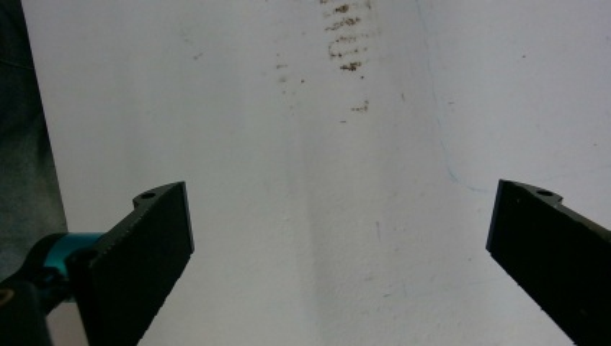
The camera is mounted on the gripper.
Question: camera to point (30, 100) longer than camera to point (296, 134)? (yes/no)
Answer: yes

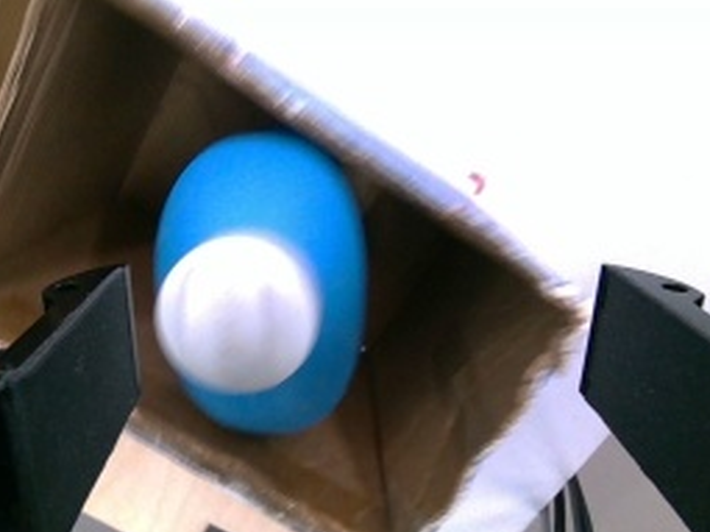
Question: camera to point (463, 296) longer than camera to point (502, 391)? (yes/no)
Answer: yes

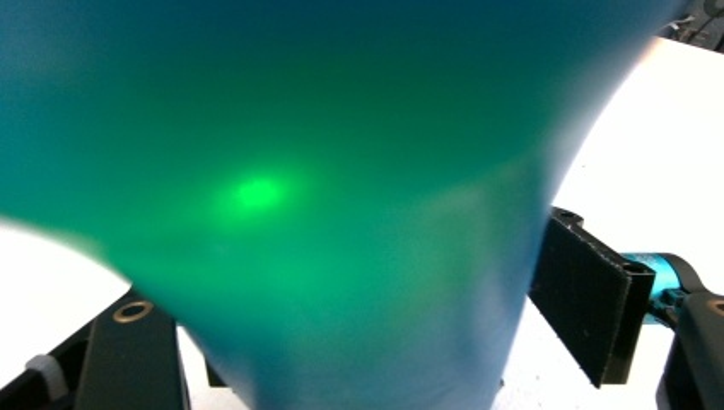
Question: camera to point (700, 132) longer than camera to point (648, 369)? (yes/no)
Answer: yes

